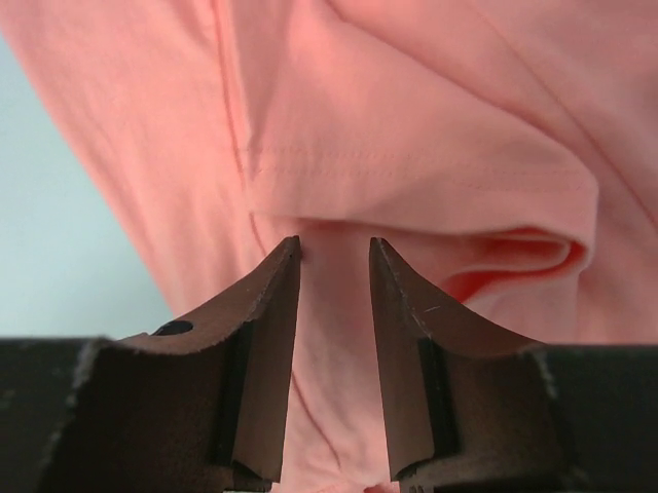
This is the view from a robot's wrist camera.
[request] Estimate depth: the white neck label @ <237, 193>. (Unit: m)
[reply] I don't see the white neck label anywhere in the frame.
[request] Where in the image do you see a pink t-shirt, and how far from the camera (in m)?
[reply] <411, 103>, 0.158 m
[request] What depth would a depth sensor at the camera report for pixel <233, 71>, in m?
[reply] Looks like 0.167 m.
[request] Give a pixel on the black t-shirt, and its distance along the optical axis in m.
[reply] I'd need a view that shows the black t-shirt, and this one doesn't.
